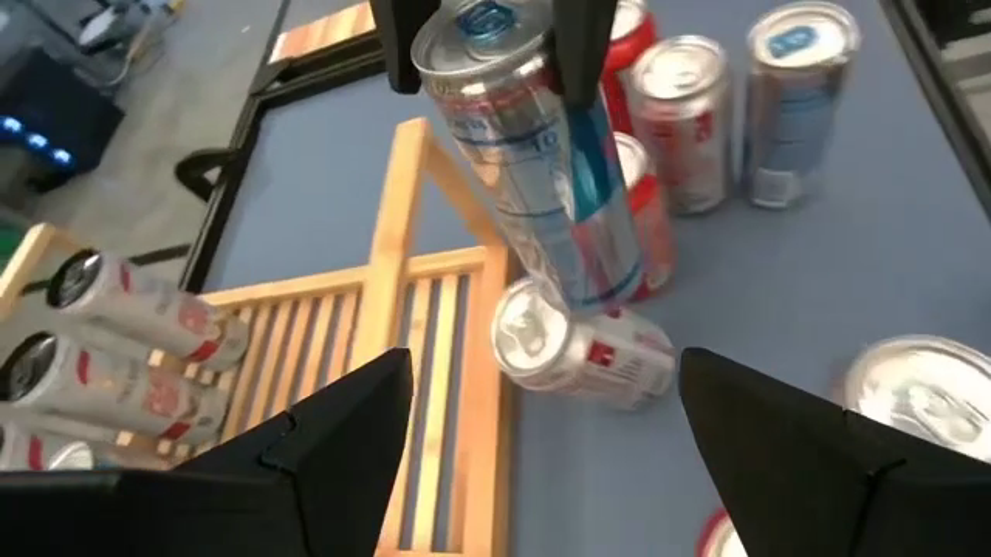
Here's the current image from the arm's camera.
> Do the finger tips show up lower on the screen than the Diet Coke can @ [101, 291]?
yes
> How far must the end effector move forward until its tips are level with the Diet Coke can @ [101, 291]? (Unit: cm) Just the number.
26.3
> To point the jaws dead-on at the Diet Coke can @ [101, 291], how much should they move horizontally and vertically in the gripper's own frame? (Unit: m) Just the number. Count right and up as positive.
-0.322, -0.082
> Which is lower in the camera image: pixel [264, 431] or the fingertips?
pixel [264, 431]
